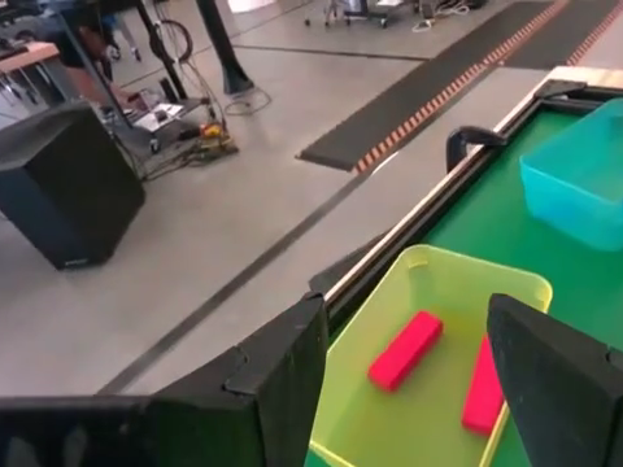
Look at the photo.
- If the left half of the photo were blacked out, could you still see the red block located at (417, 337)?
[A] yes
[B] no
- A
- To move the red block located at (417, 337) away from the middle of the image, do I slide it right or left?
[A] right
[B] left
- A
